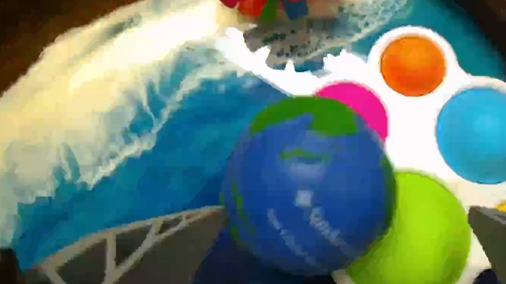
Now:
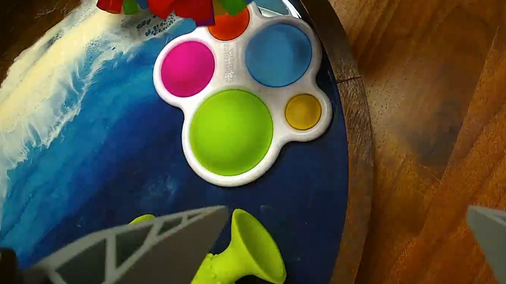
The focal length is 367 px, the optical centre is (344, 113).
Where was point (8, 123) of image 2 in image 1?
[30, 133]
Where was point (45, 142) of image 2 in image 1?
[87, 180]
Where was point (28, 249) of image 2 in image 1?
out of view
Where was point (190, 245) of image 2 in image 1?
on the gripper
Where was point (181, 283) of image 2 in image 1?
on the gripper
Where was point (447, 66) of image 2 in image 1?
out of view
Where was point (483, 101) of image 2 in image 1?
out of view
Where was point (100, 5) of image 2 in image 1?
out of view
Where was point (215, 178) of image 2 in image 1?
out of view
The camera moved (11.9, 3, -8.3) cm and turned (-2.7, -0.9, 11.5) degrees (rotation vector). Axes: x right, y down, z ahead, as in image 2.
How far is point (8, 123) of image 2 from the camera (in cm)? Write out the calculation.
Match in image 1: (30, 133)
Lens distortion: too large to triangulate
Estimated depth ≈ 28.0 cm
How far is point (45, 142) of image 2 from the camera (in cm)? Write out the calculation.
Match in image 1: (87, 180)
Lens distortion: too large to triangulate
Estimated depth ≈ 27.2 cm
